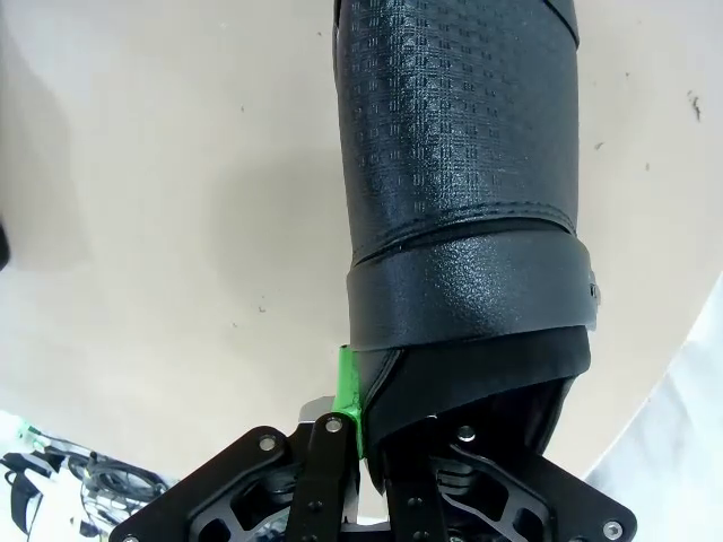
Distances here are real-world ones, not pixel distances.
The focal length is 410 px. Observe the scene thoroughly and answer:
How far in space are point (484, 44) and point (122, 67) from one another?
0.188 meters

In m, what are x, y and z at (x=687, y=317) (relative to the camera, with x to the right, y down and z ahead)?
(0.226, 0.025, 0.221)

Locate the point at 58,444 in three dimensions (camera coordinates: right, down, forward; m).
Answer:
(-0.713, 0.379, 0.714)

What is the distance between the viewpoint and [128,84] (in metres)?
0.174

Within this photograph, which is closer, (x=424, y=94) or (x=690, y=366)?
(x=424, y=94)

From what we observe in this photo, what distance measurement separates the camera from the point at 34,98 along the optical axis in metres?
0.177

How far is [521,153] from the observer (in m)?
0.083

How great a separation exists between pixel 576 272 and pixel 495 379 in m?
0.031

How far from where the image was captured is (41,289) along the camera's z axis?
0.269m

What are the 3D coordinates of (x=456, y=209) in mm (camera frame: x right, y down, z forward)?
(19, -15, 82)

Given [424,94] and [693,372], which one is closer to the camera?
[424,94]

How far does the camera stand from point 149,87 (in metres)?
0.175

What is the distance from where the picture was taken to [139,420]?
353mm

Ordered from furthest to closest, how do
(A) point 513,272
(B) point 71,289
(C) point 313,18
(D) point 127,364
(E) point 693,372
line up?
1. (E) point 693,372
2. (D) point 127,364
3. (B) point 71,289
4. (C) point 313,18
5. (A) point 513,272

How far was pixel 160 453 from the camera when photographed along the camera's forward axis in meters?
0.387

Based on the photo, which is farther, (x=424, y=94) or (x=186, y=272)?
(x=186, y=272)

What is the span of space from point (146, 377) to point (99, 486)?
794mm

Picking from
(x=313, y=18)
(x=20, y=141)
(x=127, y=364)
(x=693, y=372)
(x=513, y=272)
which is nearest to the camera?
(x=513, y=272)

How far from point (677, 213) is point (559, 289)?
0.176 metres

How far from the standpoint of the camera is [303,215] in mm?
211

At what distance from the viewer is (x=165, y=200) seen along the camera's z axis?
213mm

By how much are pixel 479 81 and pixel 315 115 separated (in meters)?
0.116

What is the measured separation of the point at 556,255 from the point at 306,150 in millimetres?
141
